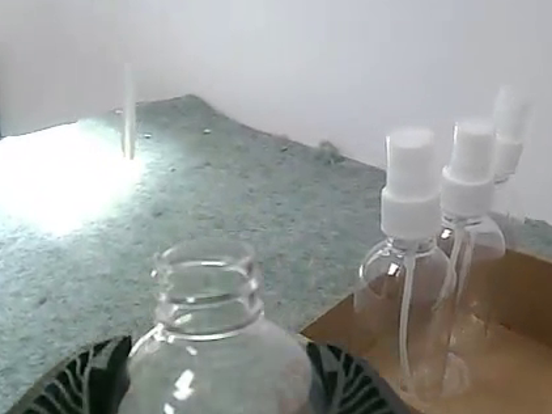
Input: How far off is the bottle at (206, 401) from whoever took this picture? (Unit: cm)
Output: 10.3 cm
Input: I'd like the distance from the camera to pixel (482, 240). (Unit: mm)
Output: 271 mm
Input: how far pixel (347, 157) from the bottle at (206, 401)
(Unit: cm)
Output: 50.6 cm
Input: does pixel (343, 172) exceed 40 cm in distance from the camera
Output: yep
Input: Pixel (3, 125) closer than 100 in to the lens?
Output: yep
